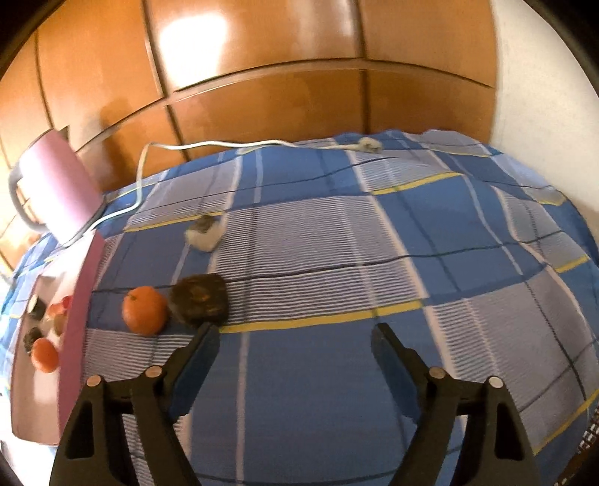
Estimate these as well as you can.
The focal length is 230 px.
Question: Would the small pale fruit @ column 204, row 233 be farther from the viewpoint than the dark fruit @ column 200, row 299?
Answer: Yes.

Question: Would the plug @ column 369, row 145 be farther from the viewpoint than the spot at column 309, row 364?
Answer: Yes.

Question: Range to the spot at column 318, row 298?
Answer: Approximately 0.169 meters.

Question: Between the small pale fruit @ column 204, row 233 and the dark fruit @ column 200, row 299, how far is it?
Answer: Approximately 0.076 meters.

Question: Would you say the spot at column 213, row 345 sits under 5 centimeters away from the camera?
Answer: No.

